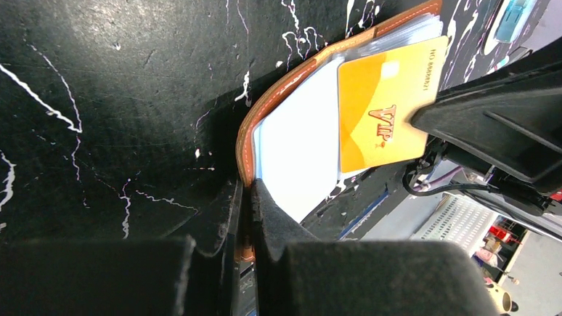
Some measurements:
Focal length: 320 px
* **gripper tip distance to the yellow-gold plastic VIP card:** 0.089m.
